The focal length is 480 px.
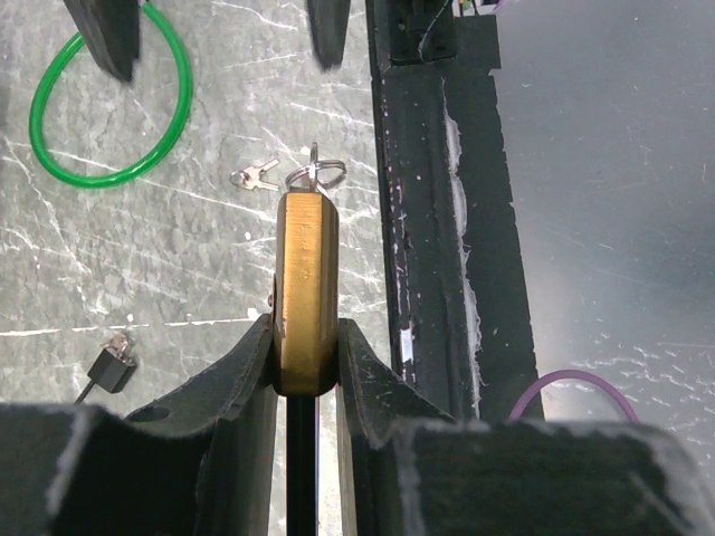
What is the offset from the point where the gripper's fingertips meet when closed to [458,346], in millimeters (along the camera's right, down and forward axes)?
(105, 53, 293)

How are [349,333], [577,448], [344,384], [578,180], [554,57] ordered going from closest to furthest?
[577,448] → [344,384] → [349,333] → [578,180] → [554,57]

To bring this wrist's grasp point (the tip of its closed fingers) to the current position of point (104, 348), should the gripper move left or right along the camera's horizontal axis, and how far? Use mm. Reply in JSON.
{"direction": "left", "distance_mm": 226}

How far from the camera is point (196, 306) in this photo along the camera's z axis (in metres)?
0.467

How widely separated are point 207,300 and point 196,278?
0.086 feet

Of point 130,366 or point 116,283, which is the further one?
point 116,283

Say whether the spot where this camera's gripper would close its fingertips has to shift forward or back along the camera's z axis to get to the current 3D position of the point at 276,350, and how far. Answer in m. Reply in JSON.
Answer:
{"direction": "back", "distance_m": 0.039}

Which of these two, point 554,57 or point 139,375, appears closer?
point 139,375

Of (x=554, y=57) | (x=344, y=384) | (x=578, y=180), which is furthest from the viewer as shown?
(x=554, y=57)

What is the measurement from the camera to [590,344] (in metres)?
0.435

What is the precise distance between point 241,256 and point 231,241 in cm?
1.9

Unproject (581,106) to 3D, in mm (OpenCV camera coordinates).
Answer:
(221, -160, 489)

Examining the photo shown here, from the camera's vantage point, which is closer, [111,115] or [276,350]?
[276,350]

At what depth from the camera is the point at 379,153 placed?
0.499 metres

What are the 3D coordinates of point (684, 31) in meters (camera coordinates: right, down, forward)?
(0.329, -0.239, 0.502)

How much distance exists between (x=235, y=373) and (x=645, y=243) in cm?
46.2

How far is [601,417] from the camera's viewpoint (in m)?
0.420

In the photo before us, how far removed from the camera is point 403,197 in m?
0.480

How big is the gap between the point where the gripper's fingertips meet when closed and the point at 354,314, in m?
0.309

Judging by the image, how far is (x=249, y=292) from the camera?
1.532 ft

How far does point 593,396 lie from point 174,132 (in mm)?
482

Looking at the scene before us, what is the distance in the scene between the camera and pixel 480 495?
3.1 cm

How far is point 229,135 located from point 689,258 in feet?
1.510

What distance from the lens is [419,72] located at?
50.9 centimetres

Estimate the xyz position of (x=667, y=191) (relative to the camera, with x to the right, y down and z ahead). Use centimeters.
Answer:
(28.9, -7.2, 46.4)

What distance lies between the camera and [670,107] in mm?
484

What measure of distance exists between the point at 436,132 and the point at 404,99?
1.95 inches
